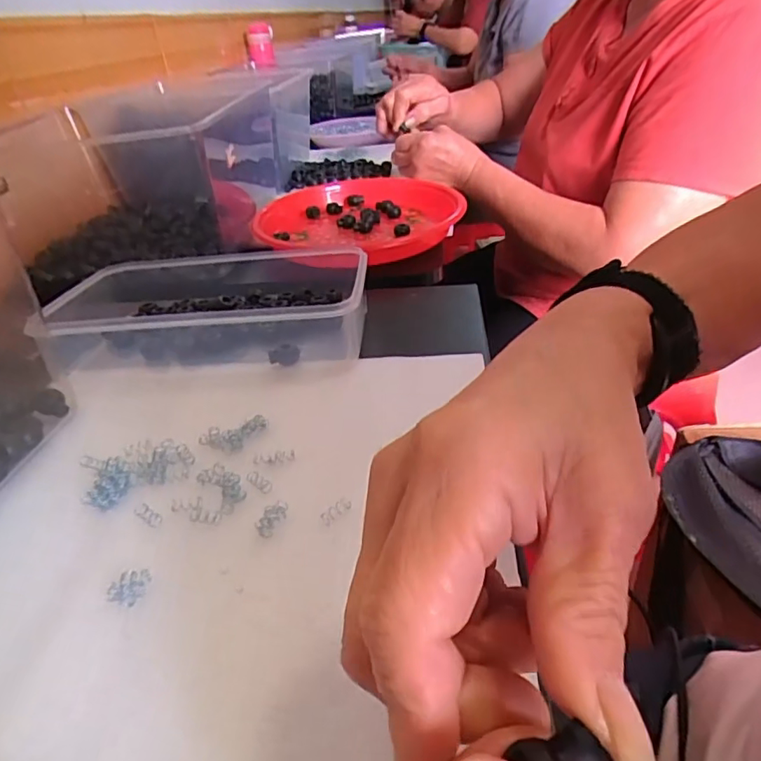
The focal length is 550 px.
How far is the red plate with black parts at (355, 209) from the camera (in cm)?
63.1
